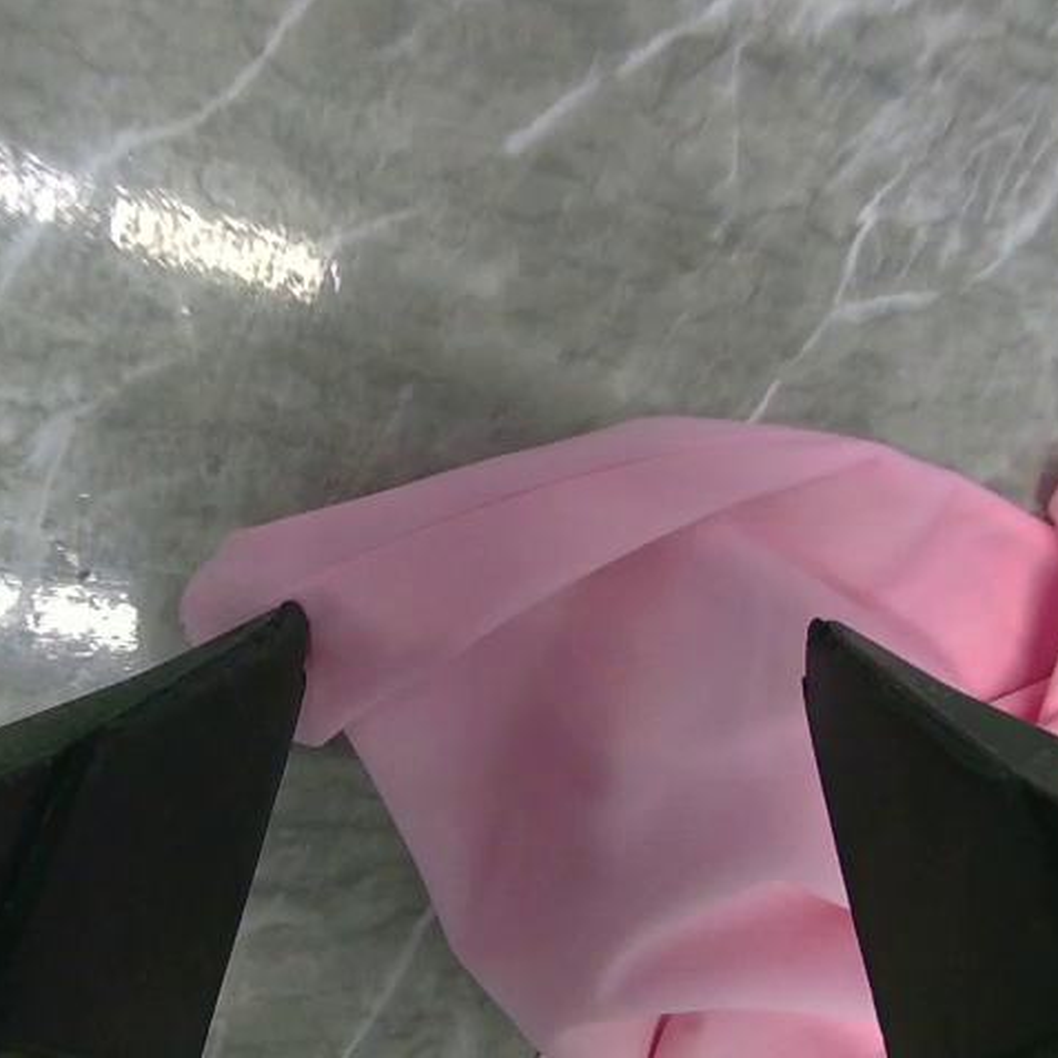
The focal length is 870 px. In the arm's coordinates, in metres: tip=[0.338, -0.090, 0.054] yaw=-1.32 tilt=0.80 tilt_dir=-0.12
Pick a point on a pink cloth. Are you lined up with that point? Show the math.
Pink cloth: at (562, 626)
Spot straight below the gripper: (514, 602)
Gap right in the picture ≈ 0.013 m
Gap up in the picture ≈ -0.007 m
Picture right, in the arm's axes = (cos(yaw), sin(yaw)) = (cos(-1.32), sin(-1.32)) = (0.248, -0.969)
Picture up, in the arm's axes = (-sin(yaw), cos(yaw)) = (0.969, 0.248)
Move = gap right * picture right + gap up * picture up = 0.013 * (0.248, -0.969) + (-0.007) * (0.969, 0.248) = (-0.004, -0.014) m
New position = tip + move = (0.338, -0.090) + (-0.004, -0.014) = (0.334, -0.104) m
Length of the move = sqrt((-0.004)^2 + (-0.014)^2) = 0.015 m
Lined up (within 0.02 m)? 0.015 < 0.02, so yes
